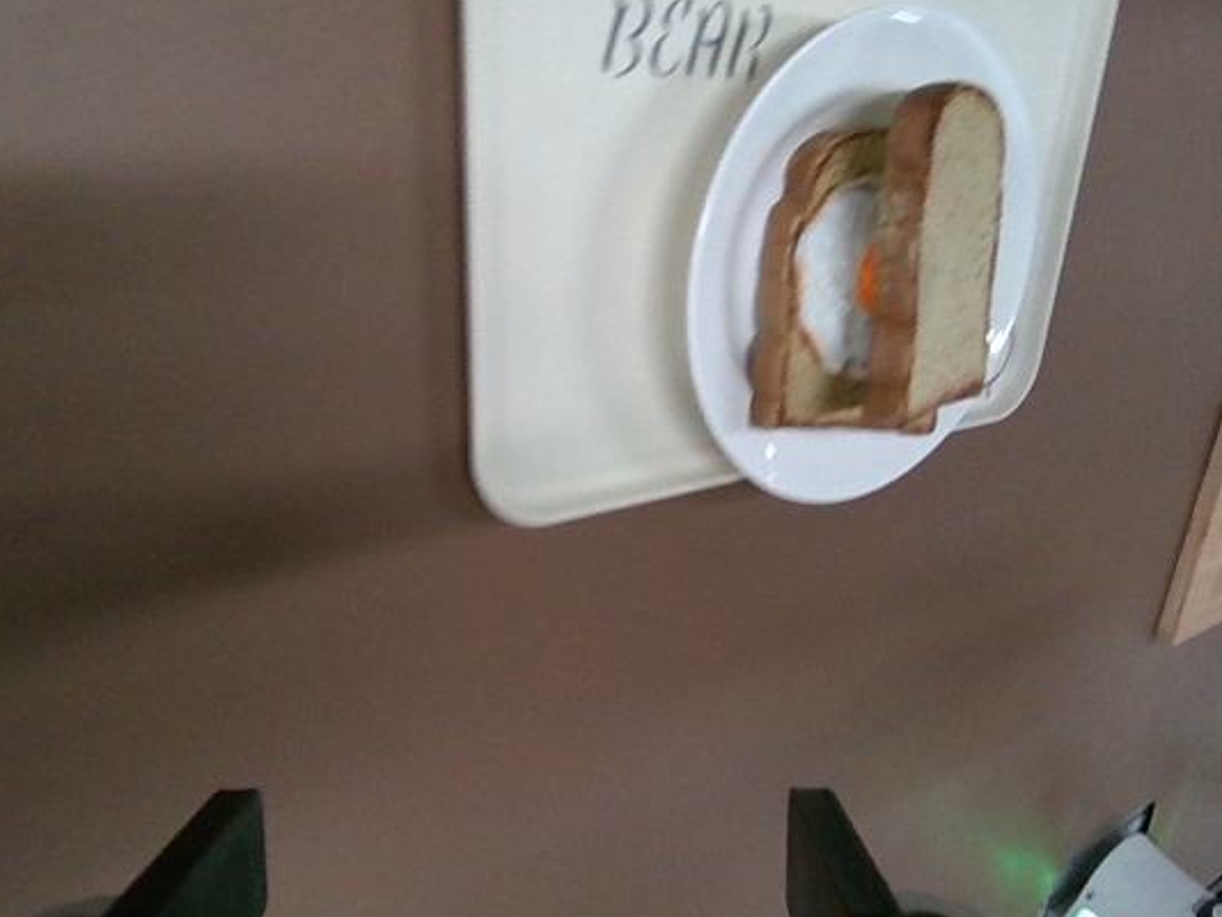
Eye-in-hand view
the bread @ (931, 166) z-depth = 35 cm
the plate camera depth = 39 cm
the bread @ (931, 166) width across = 10 cm
